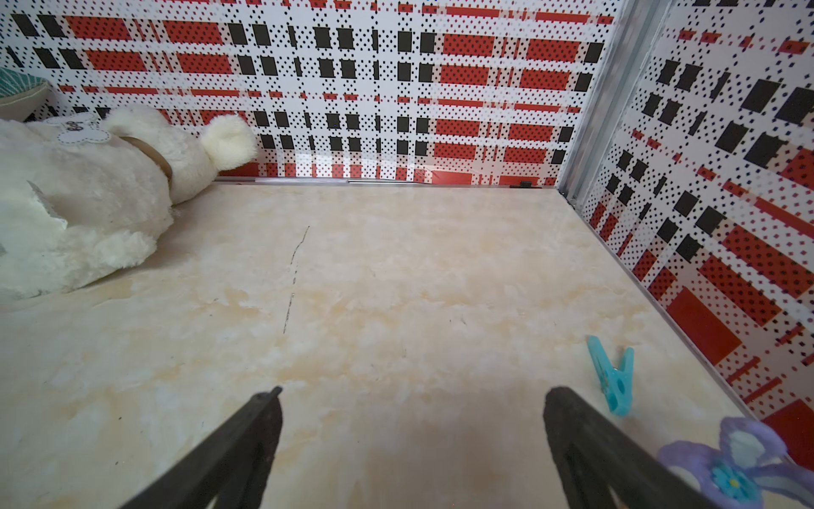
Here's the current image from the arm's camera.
> Which is nearer to the fingertips of the gripper, the small purple toy or the white plush rabbit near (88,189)?
the small purple toy
